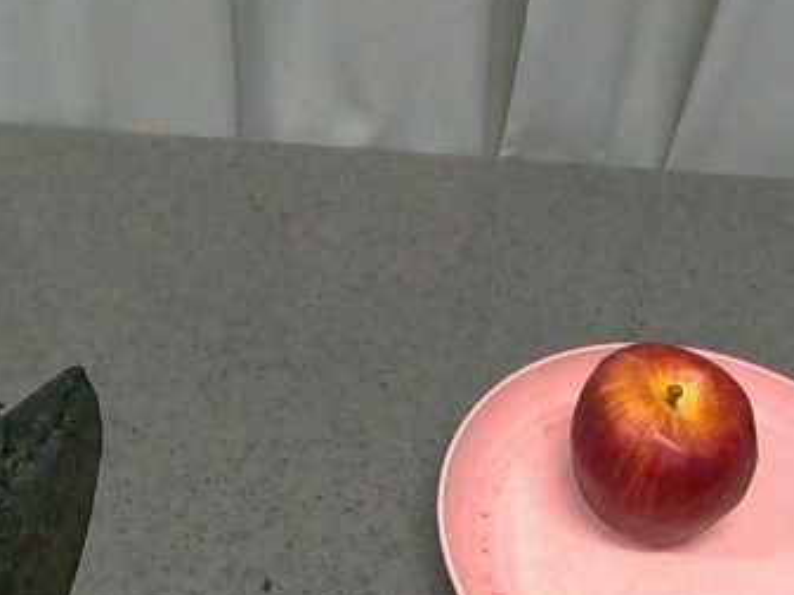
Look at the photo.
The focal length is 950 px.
[request] If something struck the apple on its right as seen in the photo, would the apple move toward the edge or the middle of the frame?
[reply] the middle
[request] Suppose a robot drags the apple a little to the left. Relative to the image, is that toward the centre or away from the centre?
[reply] toward the centre
